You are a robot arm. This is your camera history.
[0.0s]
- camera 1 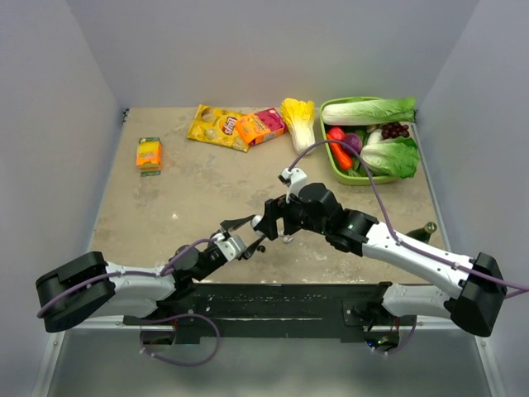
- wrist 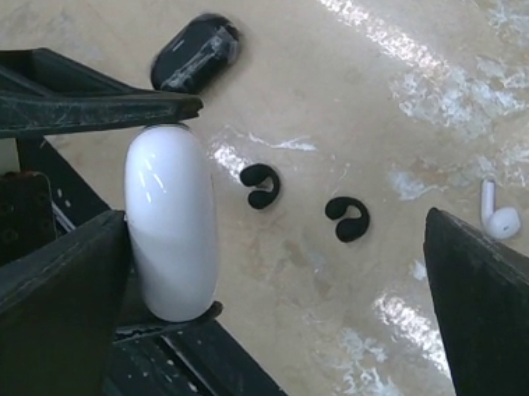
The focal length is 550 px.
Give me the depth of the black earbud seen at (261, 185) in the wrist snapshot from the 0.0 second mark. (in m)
0.342 m from the camera.
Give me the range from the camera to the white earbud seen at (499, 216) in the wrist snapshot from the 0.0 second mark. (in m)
Estimated at 0.278 m.
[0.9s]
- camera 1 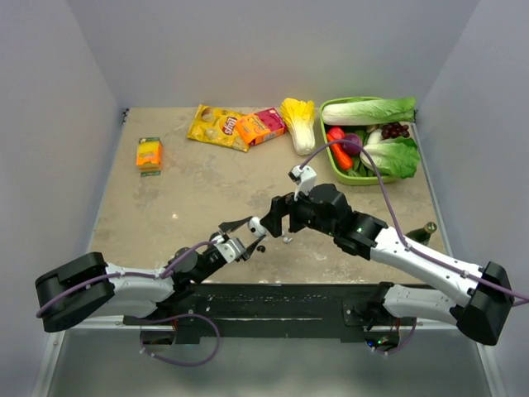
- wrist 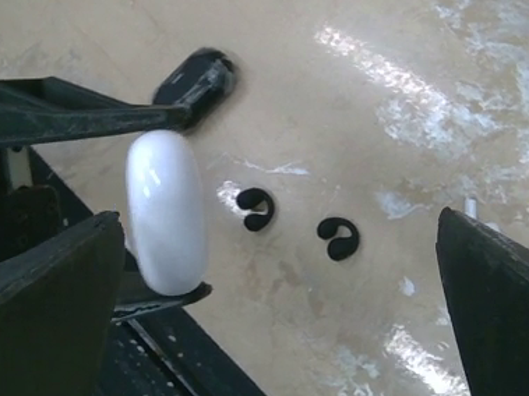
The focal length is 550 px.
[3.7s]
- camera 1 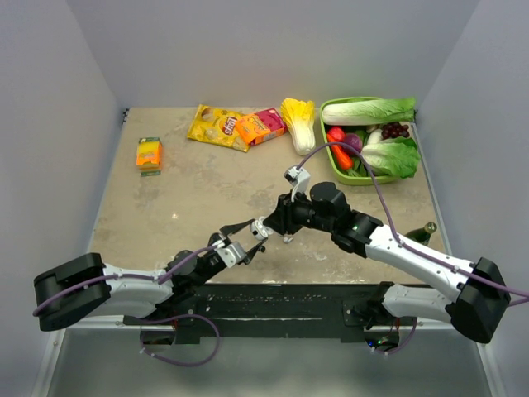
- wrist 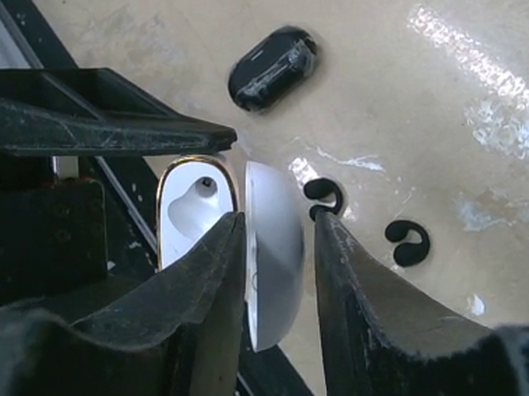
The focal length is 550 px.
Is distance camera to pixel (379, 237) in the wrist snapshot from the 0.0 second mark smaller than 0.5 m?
yep
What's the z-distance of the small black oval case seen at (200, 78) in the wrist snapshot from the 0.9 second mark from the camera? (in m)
It's roughly 0.361 m from the lens.
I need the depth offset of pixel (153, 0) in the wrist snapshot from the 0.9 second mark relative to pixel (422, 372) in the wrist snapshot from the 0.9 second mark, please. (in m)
Approximately 0.108 m.
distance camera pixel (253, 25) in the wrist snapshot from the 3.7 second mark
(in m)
Its depth is about 0.388 m.
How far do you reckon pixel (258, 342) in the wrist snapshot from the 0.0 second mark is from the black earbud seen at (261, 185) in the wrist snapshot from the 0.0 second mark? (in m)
Estimated: 0.095 m.
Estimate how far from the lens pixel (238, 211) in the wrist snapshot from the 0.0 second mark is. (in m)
About 0.350 m.
